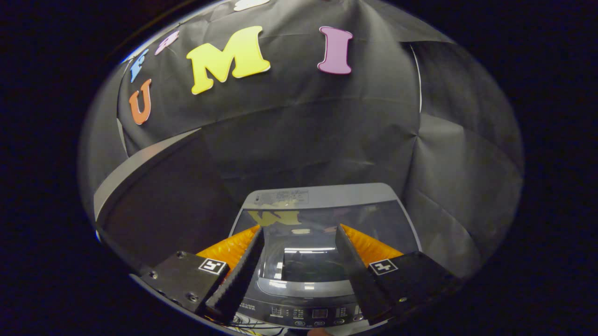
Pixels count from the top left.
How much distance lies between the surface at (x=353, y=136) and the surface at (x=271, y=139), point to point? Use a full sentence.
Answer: The vector from the surface at (x=353, y=136) to the surface at (x=271, y=139) has a length of 33.9 cm.
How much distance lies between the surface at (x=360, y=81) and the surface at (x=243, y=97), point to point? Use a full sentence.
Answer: The vector from the surface at (x=360, y=81) to the surface at (x=243, y=97) has a length of 45.6 cm.
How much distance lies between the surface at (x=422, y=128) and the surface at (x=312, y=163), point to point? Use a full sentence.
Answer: The vector from the surface at (x=422, y=128) to the surface at (x=312, y=163) has a length of 52.3 cm.
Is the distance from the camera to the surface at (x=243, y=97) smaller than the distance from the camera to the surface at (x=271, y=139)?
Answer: Yes.
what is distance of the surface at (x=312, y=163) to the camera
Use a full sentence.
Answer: Measured from the camera, the surface at (x=312, y=163) is 66.6 cm away.
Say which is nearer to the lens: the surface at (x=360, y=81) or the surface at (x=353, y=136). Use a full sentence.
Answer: Of the surface at (x=360, y=81) and the surface at (x=353, y=136), the shallower in depth is the surface at (x=360, y=81).
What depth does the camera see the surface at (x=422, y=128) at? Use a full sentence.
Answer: In camera coordinates, the surface at (x=422, y=128) has a depth of 44.9 cm.
